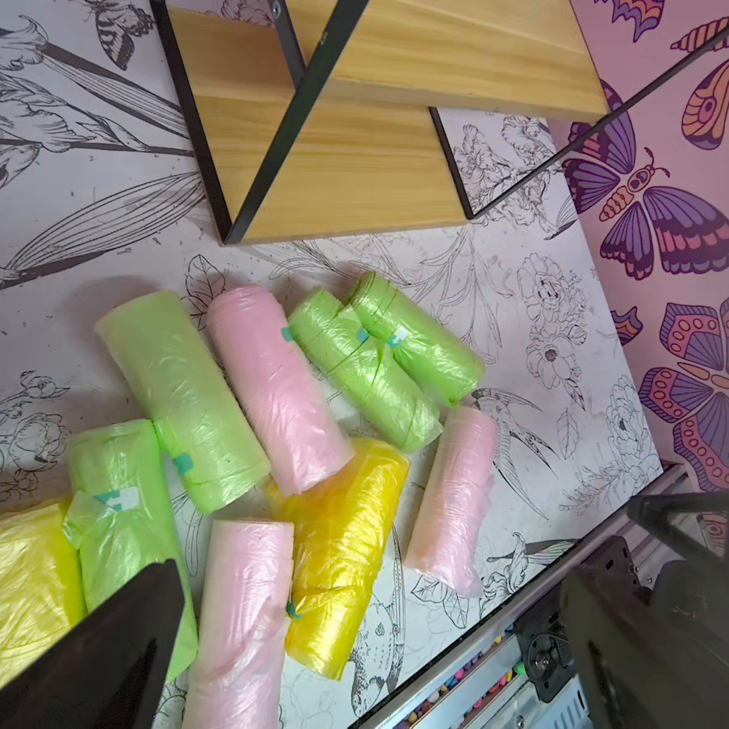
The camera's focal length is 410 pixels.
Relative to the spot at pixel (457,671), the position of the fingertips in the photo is higher.
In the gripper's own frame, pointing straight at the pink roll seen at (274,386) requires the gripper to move down.
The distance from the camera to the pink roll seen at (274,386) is 28.3cm.
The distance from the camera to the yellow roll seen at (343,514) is 28.7cm.
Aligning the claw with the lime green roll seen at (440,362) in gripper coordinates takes 5.8cm to the right and 8.0cm down.
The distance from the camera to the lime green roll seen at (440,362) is 36.2cm.
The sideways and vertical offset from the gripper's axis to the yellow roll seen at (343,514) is 2.3cm to the left and 13.4cm down.
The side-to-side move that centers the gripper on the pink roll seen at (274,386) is 7.0cm to the left.
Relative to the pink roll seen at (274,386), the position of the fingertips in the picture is lower.
